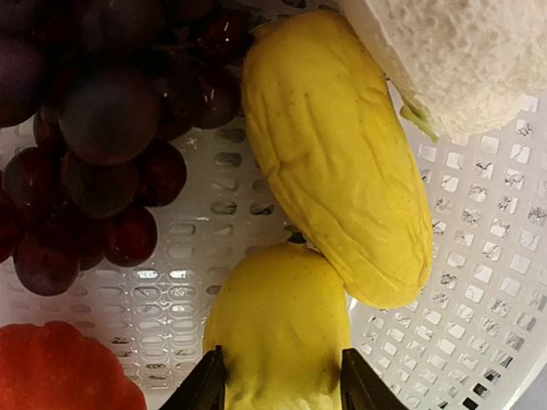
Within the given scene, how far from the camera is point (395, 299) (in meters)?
0.090

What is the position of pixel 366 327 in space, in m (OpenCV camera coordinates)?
(0.054, 0.071, 0.154)

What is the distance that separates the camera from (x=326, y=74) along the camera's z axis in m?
0.064

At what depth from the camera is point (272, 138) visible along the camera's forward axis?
7.2 centimetres

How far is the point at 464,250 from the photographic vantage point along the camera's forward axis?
107 millimetres

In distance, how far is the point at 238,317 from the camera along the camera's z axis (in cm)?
8.9

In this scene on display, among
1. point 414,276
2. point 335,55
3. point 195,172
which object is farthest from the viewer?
point 195,172

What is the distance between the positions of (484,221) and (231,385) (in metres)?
0.115

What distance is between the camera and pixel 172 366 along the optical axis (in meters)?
0.131

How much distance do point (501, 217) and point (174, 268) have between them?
13.7 centimetres

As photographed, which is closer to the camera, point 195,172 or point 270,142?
point 270,142

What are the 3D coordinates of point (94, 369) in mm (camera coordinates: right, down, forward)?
(-63, 57, 78)

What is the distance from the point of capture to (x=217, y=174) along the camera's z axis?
11.2 cm

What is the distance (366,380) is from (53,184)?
101 mm

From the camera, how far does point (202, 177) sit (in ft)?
0.362

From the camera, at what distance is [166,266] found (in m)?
0.116

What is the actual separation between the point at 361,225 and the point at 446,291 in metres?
0.075

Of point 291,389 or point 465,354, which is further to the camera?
point 465,354

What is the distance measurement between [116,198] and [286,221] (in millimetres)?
78

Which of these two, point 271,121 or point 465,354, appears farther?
point 465,354

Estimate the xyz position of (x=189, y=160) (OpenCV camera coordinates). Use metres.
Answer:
(-0.031, -0.017, 0.106)

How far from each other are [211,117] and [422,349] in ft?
0.466

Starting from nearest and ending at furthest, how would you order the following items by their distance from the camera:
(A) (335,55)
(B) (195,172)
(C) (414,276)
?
(A) (335,55), (C) (414,276), (B) (195,172)
